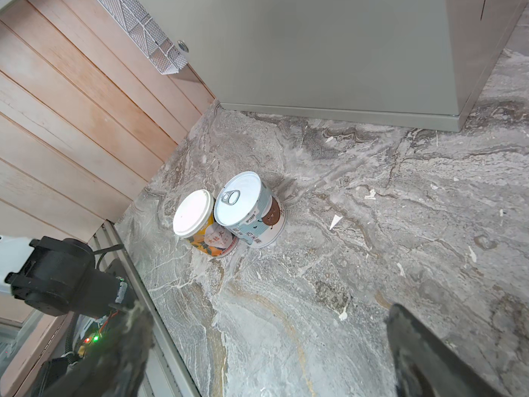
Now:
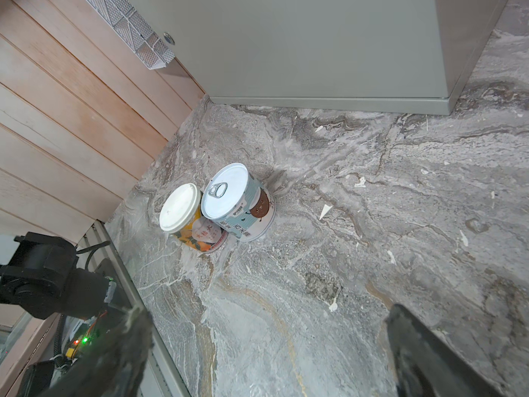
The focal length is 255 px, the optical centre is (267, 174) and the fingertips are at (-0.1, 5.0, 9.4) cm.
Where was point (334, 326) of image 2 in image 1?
[343, 334]
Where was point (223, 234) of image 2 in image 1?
[234, 240]
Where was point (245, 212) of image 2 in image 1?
[257, 220]
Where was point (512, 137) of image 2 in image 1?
[520, 156]
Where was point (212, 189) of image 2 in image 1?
[224, 196]
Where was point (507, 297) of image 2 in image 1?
[515, 313]
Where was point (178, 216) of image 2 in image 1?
[192, 221]
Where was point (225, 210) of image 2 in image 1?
[238, 218]
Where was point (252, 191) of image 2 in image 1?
[264, 199]
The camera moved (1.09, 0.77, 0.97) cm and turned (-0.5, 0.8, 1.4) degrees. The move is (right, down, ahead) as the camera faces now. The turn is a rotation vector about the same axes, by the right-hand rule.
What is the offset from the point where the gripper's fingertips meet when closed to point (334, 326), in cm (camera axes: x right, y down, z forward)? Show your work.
Same point in image 1: (343, 334)
Lens distortion: small
With the camera's turn undone = (343, 334) rotated by (0.5, -0.8, -1.4) degrees = (343, 328)
Shift in x = 343 - 334 = 9 px, too small to triangulate
Depth by eye ≈ 21.7 cm
Right of the camera ≈ 5.7 cm
Down from the camera ≈ 12.2 cm
From the fingertips = (right, down, depth) - fingertips = (5.7, 12.2, 21.7) - (-0.1, 5.0, 9.4) = (5.8, 7.2, 12.3) cm
Between the fingers? no
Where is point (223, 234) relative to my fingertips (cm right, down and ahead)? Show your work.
Same point in image 1: (234, 240)
Lens distortion: small
With the camera's turn undone = (234, 240) rotated by (0.5, -0.8, -1.4) degrees = (232, 239)
Shift in x = 232 - 223 = 9 px, too small to triangulate
Depth by eye ≈ 34.9 cm
Right of the camera ≈ -6.0 cm
Down from the camera ≈ 7.7 cm
From the fingertips = (right, down, depth) - fingertips = (-6.0, 7.7, 34.9) - (-0.1, 5.0, 9.4) = (-5.9, 2.7, 25.5) cm
Between the fingers? no
